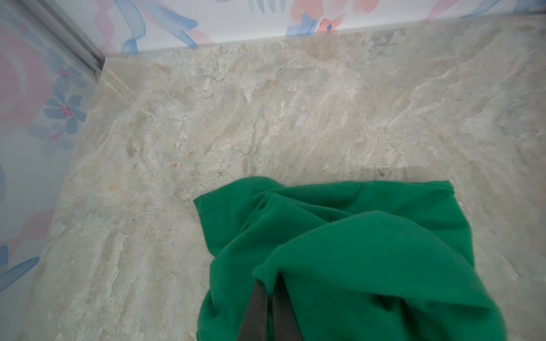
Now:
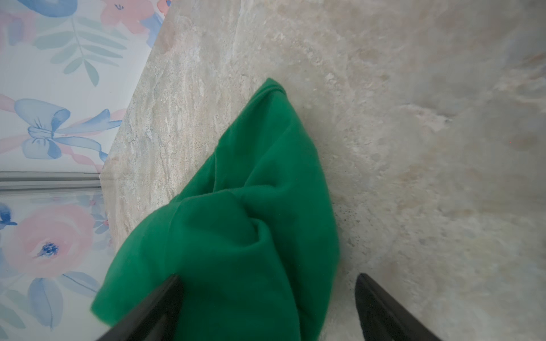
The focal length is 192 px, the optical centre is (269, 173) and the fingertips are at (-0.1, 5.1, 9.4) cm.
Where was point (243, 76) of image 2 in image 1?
[391, 147]
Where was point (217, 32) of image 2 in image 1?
[380, 99]
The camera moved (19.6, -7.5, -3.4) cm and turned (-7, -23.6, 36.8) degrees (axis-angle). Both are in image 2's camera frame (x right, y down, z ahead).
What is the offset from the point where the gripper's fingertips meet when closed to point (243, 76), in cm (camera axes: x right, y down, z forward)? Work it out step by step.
Same point in image 1: (391, 147)
Lens distortion: small
Corrected for the turn = (391, 147) rotated by (7, 23.6, -36.8) degrees = (478, -32)
Disparity in x = 478 - 243 = 235 px
Pixels from centre = 478 - 269 = 209 px
Depth = (focal length * move right - pixels from centre * move ahead) / disparity = (192 * 19.6 - 209 * (-3.4)) / 235 = (3763.2 - (-710.6)) / 235 = 4473.8 / 235 = 19.0 cm
Right of the camera ~ -2.6 cm
Down from the camera ~ -9.0 cm
From the fingertips = (right, down, depth) - fingertips = (-2.6, -9.0, 19.0) - (-0.1, 5.1, 9.4) = (-2.5, -14.1, 9.6) cm
Between the fingers? no
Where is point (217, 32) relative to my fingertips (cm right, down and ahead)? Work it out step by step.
Same point in image 1: (380, 99)
Lens distortion: small
Corrected for the turn = (380, 99) rotated by (7, 23.6, -36.8) degrees = (416, -71)
Disparity in x = 416 - 217 = 199 px
Pixels from centre = 416 - 269 = 147 px
Depth = (focal length * move right - pixels from centre * move ahead) / disparity = (192 * 19.6 - 147 * (-3.4)) / 199 = (3763.2 - (-499.8)) / 199 = 4263 / 199 = 21.4 cm
Right of the camera ~ -5.8 cm
Down from the camera ~ -14.8 cm
From the fingertips = (right, down, depth) - fingertips = (-5.8, -14.8, 21.4) - (-0.1, 5.1, 9.4) = (-5.7, -19.9, 12.0) cm
Between the fingers? no
